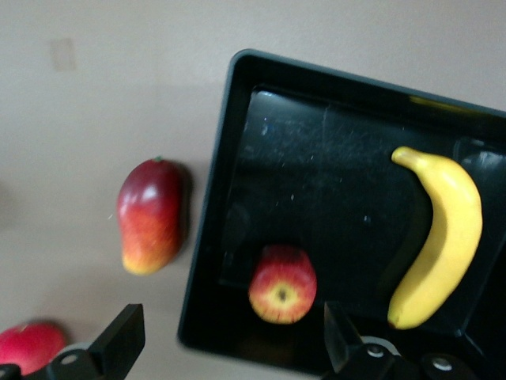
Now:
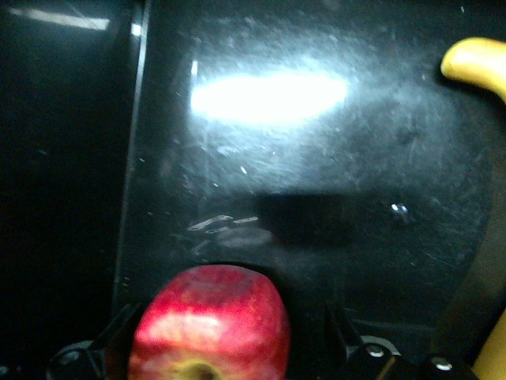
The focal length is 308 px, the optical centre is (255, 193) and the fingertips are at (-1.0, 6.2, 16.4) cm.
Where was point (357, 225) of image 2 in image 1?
[346, 226]
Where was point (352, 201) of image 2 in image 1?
[344, 215]
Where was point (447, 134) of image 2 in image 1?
[392, 186]
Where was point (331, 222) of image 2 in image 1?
[333, 224]
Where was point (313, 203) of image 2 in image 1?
[325, 215]
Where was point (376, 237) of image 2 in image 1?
[354, 232]
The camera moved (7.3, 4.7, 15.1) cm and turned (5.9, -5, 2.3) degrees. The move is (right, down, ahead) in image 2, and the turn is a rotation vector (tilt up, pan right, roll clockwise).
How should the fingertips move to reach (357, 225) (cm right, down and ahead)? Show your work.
Match in image 1: (346, 226)
Lens distortion: small
Corrected for the turn = (346, 226) rotated by (-5.9, 5, -2.3) degrees = (380, 256)
Shift in y = 256 - 225 = 31 px
Pixels from centre = 256 - 193 = 63 px
Depth = (focal length * move down - pixels from centre * move ahead) / shift = (308 * 4.7 - 63 * 15.1) / 31 = (1447.6 - 951.3) / 31 = 496.3 / 31 = 16.0 cm
Right of the camera = (x - centre x) * depth / focal length = (357 - 255) * 16.0 / 308 = 5.3 cm
Down from the camera = (y - centre y) * depth / focal length = (225 - 193) * 16.0 / 308 = 1.7 cm
From the fingertips = (right, down, depth) - fingertips = (5.3, 1.7, 16.0) - (-1.0, 6.2, 16.4) = (6.3, -4.5, -0.4) cm
If I closed now, would that point be between the fingertips? no
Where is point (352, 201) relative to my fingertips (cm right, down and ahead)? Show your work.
Match in image 1: (344, 215)
Lens distortion: small
Corrected for the turn = (344, 215) rotated by (-5.9, 5, -2.3) degrees = (377, 244)
Shift in y = 244 - 201 = 43 px
Pixels from centre = 244 - 193 = 51 px
Depth = (focal length * move down - pixels from centre * move ahead) / shift = (308 * 4.7 - 51 * 15.1) / 43 = (1447.6 - 770.1) / 43 = 677.5 / 43 = 15.8 cm
Right of the camera = (x - centre x) * depth / focal length = (352 - 255) * 15.8 / 308 = 5.0 cm
Down from the camera = (y - centre y) * depth / focal length = (201 - 193) * 15.8 / 308 = 0.4 cm
From the fingertips = (right, down, depth) - fingertips = (5.0, 0.4, 15.8) - (-1.0, 6.2, 16.4) = (6.0, -5.8, -0.6) cm
If I closed now, would that point be between the fingertips? no
